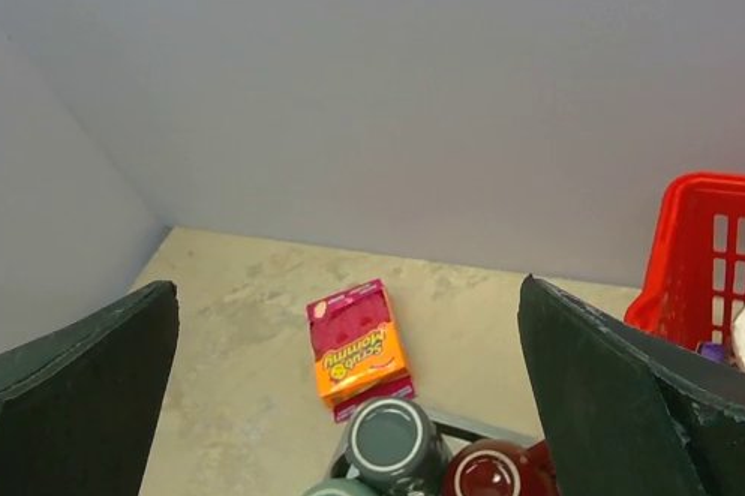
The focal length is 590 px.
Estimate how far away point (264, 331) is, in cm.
81.1
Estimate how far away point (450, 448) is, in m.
0.62
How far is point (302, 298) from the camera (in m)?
0.83
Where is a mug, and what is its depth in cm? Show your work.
Pixel: (397, 451)
Opposite edges: (372, 486), (433, 424)
Size in pixels = sqrt((433 - 372)**2 + (486 - 424)**2) = 87 px
Real size ~ 8.0 cm
Distance = focal length * real size / size in pixels = 590 * 8.0 / 87 = 54.3 cm
